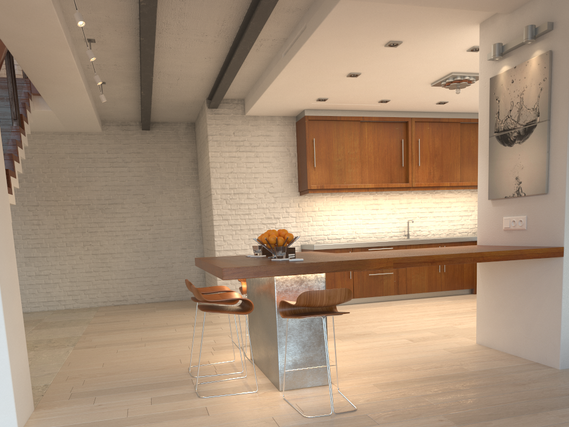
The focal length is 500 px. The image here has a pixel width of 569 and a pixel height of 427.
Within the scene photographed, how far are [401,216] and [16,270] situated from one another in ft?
20.4

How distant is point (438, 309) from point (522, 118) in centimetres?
321

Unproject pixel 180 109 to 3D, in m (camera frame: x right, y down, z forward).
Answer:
(-1.59, -1.55, 8.13)

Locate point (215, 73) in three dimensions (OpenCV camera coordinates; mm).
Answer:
(-834, -1650, 6464)

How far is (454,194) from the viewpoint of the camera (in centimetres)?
856

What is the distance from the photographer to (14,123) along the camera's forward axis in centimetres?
603

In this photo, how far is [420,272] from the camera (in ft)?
25.2

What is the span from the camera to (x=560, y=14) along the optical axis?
151 inches

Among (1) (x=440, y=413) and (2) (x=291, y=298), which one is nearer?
(1) (x=440, y=413)

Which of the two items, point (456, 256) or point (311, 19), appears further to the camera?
point (311, 19)

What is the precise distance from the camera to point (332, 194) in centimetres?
798

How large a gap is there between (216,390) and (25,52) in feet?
12.0

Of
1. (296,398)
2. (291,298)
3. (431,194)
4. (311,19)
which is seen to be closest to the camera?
(296,398)

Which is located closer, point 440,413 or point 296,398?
point 440,413

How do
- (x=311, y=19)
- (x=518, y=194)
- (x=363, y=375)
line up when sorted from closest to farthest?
1. (x=363, y=375)
2. (x=518, y=194)
3. (x=311, y=19)

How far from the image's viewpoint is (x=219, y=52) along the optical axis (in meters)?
5.76

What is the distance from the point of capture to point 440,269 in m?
7.77

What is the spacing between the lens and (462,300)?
733 cm

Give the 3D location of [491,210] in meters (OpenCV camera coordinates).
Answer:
(1.80, -0.02, 4.45)

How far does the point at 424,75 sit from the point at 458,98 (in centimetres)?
139

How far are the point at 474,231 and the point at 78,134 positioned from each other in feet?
22.2

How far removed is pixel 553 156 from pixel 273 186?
4.46m

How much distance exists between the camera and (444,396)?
10.3 ft
